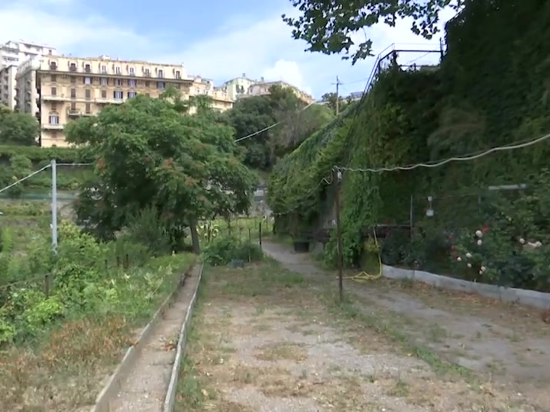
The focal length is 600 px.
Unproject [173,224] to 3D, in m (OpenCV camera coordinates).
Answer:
(-3.75, 0.69, 22.04)

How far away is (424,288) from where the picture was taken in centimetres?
1322

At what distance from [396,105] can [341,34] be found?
3030 millimetres

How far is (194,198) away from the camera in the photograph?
21.1 meters

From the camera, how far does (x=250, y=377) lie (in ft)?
19.9

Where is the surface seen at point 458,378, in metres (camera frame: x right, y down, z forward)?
(1.82, 1.71, 6.06)

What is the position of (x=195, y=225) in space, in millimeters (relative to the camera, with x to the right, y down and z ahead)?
(-3073, 756, 23303)

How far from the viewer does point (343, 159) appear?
2232cm

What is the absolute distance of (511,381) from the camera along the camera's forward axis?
5975mm

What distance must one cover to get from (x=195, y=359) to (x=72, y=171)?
73.3 feet

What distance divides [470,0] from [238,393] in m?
12.8

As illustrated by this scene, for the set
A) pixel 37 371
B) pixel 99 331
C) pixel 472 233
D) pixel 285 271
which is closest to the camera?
pixel 37 371

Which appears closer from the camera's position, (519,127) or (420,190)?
(519,127)

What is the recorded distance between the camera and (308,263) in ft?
73.4

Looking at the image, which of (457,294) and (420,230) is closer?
(457,294)

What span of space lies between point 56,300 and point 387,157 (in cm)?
1049

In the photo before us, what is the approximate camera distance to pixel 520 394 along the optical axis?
18.2 ft

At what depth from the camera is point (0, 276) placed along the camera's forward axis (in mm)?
9290

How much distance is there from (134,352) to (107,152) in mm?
16306

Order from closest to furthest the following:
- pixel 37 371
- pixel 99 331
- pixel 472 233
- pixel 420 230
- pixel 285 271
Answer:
pixel 37 371, pixel 99 331, pixel 472 233, pixel 420 230, pixel 285 271

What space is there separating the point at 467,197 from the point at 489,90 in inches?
97.8

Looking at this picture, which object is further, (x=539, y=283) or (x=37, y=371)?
(x=539, y=283)

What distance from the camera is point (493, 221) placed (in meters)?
11.4
